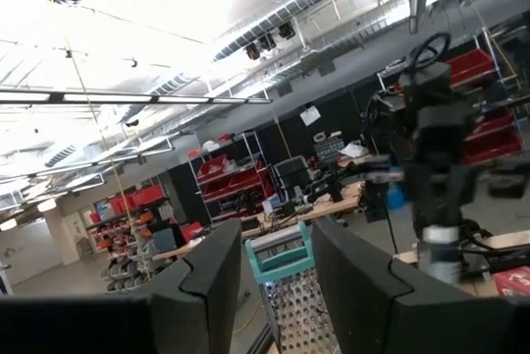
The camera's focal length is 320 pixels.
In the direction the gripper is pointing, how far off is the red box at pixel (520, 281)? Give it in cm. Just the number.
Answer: 21.3
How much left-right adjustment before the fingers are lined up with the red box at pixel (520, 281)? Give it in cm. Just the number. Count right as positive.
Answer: 30.9
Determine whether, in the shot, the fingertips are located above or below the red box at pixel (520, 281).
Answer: above
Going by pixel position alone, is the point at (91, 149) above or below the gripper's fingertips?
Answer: above
